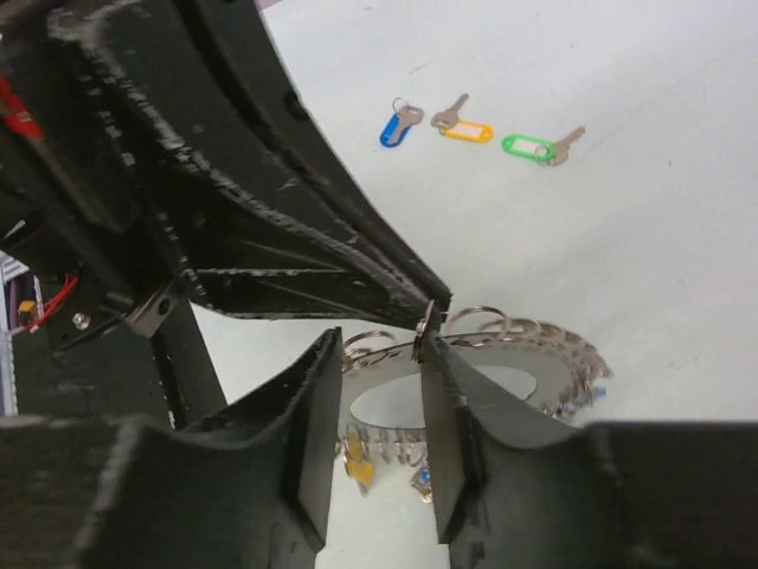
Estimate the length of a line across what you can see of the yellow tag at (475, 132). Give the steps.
Real span ≈ 4.2 cm
Edges: (450, 128), (493, 135)
Span in the image = sqrt((493 - 450)^2 + (135 - 128)^2) = 44 px
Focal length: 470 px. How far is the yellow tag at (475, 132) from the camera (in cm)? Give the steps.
Distance from the camera = focal length * real span / span in the image = 470 * 4.2 / 44 = 44.9 cm
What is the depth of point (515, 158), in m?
0.416
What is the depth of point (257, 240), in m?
0.146
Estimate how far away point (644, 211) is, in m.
0.367
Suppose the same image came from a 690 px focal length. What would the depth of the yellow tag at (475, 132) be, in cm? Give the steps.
Distance from the camera = focal length * real span / span in the image = 690 * 4.2 / 44 = 65.9 cm
